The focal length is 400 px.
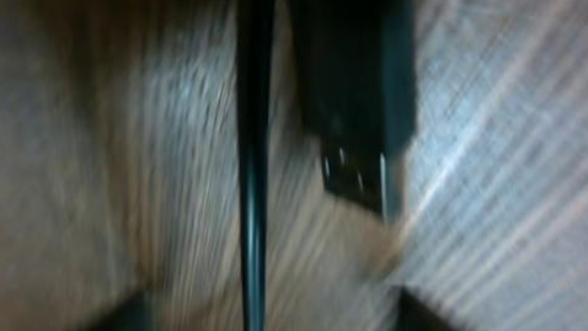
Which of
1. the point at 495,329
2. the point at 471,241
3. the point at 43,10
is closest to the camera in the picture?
the point at 43,10

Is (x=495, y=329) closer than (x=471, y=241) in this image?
No

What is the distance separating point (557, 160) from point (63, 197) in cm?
9.5

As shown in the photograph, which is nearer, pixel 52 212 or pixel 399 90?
pixel 399 90

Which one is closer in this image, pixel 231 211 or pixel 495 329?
pixel 231 211

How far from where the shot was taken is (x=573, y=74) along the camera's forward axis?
0.063 m

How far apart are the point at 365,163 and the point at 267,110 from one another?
1.7cm

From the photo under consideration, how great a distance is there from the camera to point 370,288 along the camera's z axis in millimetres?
106

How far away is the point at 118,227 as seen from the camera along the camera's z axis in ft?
0.275

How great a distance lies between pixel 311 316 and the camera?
0.381 feet

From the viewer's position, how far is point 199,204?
0.263 feet

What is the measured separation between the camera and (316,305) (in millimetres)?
111

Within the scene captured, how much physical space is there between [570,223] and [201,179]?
0.081 meters

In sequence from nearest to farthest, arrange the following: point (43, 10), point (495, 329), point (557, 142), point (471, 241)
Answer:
point (43, 10) → point (557, 142) → point (471, 241) → point (495, 329)

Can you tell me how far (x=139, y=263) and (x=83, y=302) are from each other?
0.088ft

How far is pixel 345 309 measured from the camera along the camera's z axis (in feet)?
0.373

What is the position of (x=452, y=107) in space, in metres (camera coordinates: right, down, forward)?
(0.026, -0.010, 0.066)

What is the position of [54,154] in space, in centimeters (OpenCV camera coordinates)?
(-4.3, -0.2, 6.9)

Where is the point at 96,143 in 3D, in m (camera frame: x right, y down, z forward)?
(-0.034, -0.004, 0.068)

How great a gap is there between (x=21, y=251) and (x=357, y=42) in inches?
3.43

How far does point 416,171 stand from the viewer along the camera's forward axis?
0.076 m

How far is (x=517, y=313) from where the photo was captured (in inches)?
4.71

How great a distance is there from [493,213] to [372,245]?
0.087 feet
